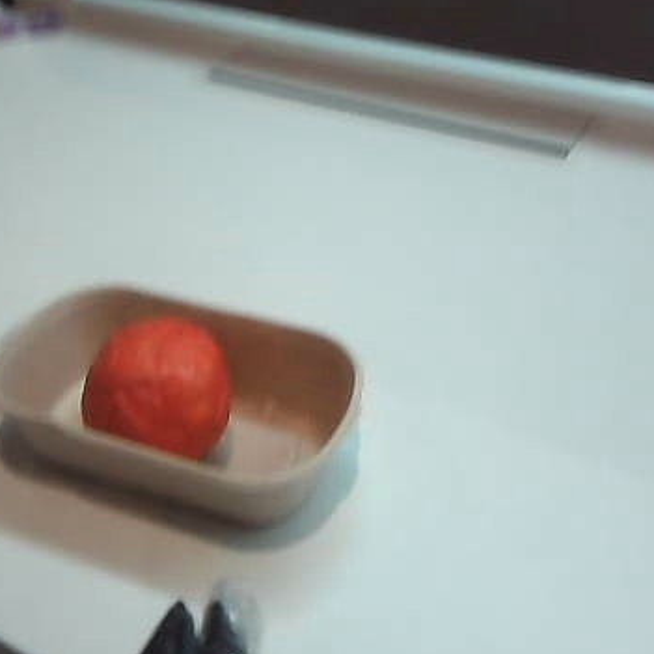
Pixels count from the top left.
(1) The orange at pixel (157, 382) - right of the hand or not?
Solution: No.
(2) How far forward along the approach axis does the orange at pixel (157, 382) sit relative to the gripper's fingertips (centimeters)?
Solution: 24.6 centimeters.
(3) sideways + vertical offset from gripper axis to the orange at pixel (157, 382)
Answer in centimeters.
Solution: Left 5.4 centimeters, then down 15.9 centimeters.
